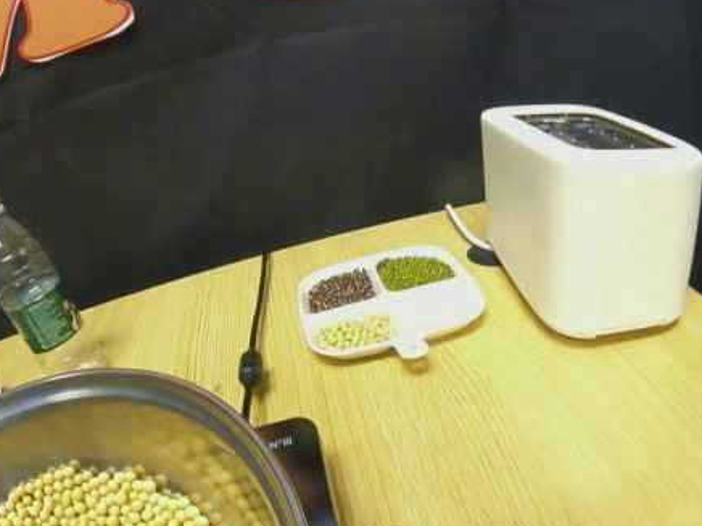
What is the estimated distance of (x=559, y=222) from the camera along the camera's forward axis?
0.31m

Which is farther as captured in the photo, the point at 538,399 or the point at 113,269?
the point at 113,269

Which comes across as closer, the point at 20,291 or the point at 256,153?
the point at 20,291

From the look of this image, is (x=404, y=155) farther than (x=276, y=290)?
Yes

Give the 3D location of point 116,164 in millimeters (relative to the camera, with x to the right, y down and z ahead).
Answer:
(-286, -150, 586)

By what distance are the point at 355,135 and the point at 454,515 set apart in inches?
20.15

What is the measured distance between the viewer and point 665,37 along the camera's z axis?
582mm

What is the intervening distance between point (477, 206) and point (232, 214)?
298 mm

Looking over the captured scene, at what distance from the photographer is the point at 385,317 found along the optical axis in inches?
15.94

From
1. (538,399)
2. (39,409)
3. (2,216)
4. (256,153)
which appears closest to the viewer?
(39,409)

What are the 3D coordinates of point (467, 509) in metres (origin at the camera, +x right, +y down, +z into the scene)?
(0.061, 0.142, 0.232)

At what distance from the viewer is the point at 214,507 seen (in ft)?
0.66

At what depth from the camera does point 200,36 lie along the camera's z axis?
53.8 cm

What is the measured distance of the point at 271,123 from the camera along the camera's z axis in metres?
0.60

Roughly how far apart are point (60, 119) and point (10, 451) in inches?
19.01

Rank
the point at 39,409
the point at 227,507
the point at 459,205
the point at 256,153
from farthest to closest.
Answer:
the point at 459,205
the point at 256,153
the point at 39,409
the point at 227,507

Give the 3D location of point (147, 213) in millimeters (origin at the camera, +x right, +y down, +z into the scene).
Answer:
(-255, -81, 619)

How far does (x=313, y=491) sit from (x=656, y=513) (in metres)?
0.18

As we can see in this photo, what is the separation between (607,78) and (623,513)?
64.3 centimetres

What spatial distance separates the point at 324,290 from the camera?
1.537 feet

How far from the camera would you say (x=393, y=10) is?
55.8 centimetres

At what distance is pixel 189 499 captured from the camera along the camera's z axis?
0.697 feet

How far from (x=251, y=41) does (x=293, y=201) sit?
24.0 cm
